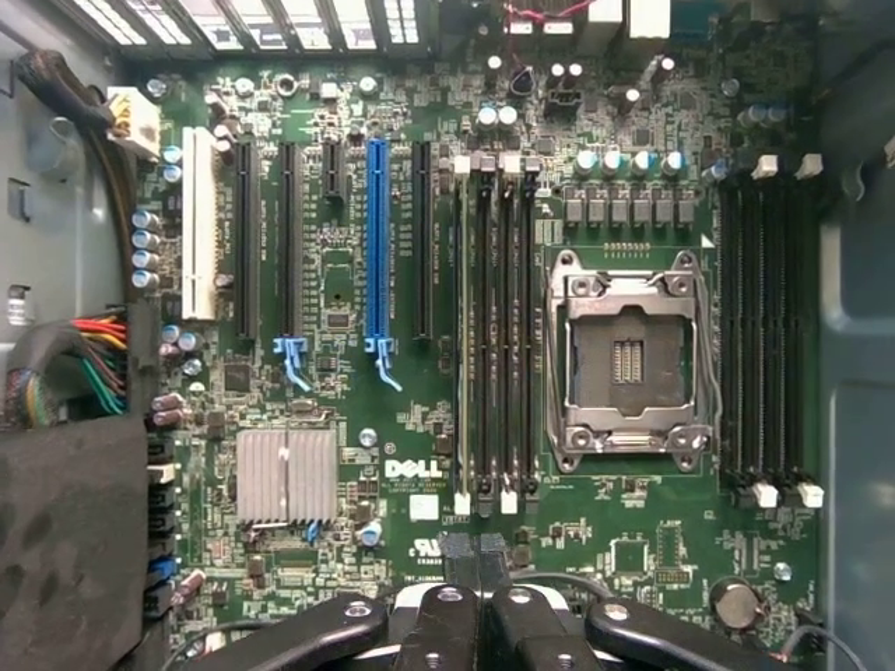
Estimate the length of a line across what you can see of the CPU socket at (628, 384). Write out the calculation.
Physical span ≈ 8.5 cm
Opposite edges: (627, 272), (629, 454)
Apparent span = √((629 − 627)² + (454 − 272)²) = 182 px
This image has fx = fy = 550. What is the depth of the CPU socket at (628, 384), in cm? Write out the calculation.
Depth = focal length × physical span ÷ apparent span = 550 × 8.5 ÷ 182 = 25.7 cm
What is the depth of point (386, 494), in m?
0.261
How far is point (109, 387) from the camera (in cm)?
23.1
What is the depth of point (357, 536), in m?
0.261
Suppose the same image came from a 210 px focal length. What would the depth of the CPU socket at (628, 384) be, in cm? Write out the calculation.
Depth = focal length × physical span ÷ apparent span = 210 × 8.5 ÷ 182 = 9.8 cm
